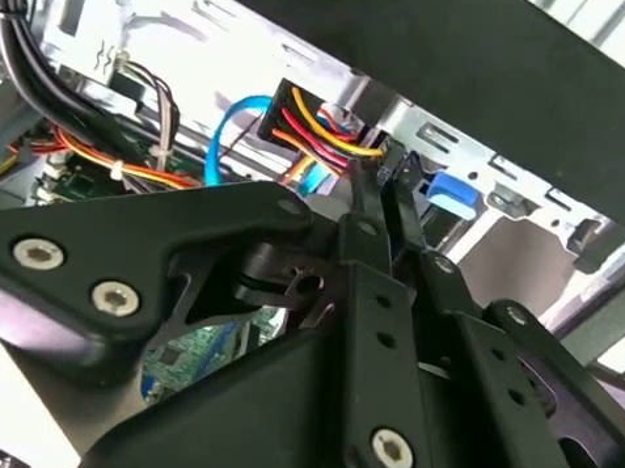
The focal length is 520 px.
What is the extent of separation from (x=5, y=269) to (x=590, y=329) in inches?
7.15

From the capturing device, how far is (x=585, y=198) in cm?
15.0

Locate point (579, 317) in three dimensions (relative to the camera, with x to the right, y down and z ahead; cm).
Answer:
(9.6, 3.0, 18.1)

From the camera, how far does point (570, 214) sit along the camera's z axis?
0.158m

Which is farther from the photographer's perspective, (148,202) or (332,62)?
(332,62)

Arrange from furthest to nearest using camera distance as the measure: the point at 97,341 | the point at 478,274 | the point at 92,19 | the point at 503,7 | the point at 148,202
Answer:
the point at 478,274 → the point at 92,19 → the point at 503,7 → the point at 148,202 → the point at 97,341

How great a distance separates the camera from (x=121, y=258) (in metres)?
0.078

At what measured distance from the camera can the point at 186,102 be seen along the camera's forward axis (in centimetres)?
32.6

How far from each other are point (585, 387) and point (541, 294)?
11.7 centimetres

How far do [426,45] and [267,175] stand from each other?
231 millimetres

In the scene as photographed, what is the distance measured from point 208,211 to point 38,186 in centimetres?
28.0

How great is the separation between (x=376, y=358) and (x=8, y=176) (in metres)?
0.333

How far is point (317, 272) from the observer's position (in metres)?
0.114

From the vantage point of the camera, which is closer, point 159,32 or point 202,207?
point 202,207

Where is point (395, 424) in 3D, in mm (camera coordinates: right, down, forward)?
(11, 25, 68)

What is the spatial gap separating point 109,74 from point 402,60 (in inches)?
6.84

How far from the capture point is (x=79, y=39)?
24.7 cm

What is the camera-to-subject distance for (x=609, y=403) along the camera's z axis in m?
0.099

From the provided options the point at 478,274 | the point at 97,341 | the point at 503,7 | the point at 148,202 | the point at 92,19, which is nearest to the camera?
the point at 97,341

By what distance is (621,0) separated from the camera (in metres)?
0.273

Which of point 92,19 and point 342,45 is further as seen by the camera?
point 92,19

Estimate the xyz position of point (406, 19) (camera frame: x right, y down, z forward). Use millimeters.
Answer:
(23, -53, 125)

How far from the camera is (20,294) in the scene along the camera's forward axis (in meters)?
0.066
